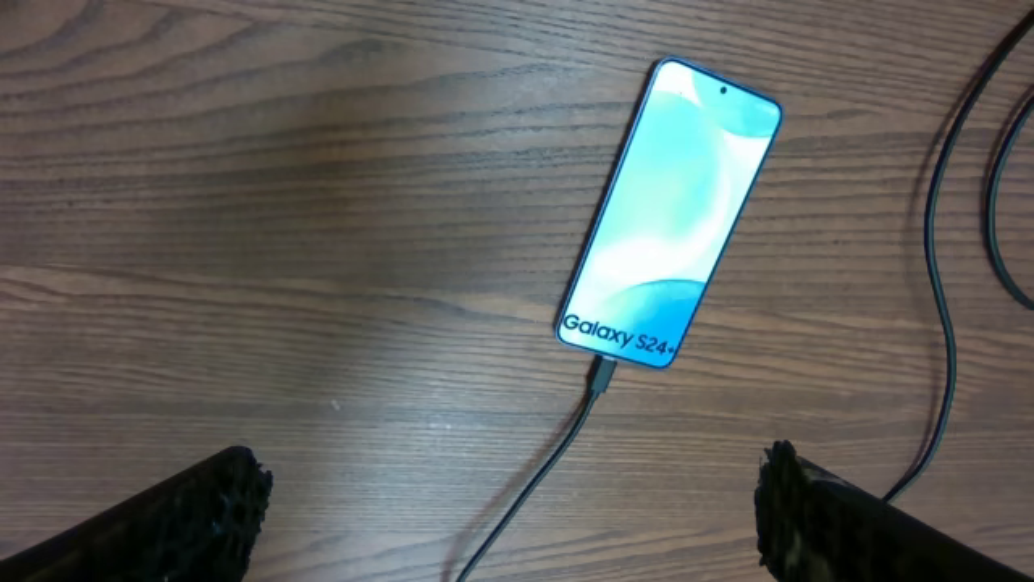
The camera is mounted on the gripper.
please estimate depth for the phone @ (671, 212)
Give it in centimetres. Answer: 28.6 centimeters.
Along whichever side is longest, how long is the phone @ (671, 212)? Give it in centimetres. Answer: 16.2 centimeters.
